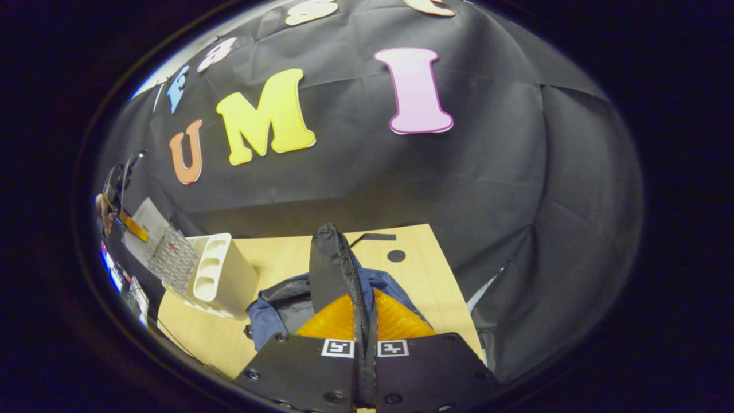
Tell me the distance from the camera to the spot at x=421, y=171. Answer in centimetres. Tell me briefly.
The spot at x=421, y=171 sits 51.2 cm from the camera.

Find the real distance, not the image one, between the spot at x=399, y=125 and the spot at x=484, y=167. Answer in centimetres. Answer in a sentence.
From the spot at x=399, y=125 to the spot at x=484, y=167 it is 29.0 cm.

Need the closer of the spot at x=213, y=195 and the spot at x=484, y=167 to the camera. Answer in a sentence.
Between the spot at x=213, y=195 and the spot at x=484, y=167, the one closer to the camera is the spot at x=484, y=167.

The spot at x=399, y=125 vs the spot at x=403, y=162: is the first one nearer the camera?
yes

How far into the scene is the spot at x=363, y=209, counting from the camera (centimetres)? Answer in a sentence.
The camera sees the spot at x=363, y=209 at a depth of 62.3 cm.

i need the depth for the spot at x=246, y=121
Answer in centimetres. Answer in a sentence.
The spot at x=246, y=121 lies at roughly 44.4 cm from the camera.

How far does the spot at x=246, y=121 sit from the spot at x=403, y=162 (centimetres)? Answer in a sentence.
The estimated distance from the spot at x=246, y=121 to the spot at x=403, y=162 is 53.7 cm.

